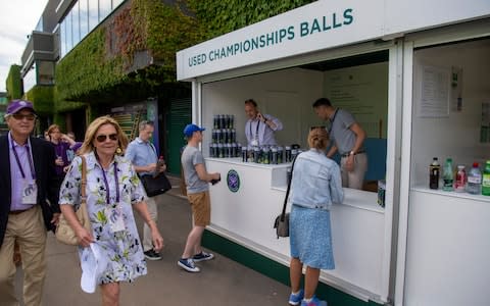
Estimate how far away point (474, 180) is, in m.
2.49
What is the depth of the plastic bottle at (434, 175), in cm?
267.2
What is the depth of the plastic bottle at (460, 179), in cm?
258.4
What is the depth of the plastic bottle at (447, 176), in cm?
264.8
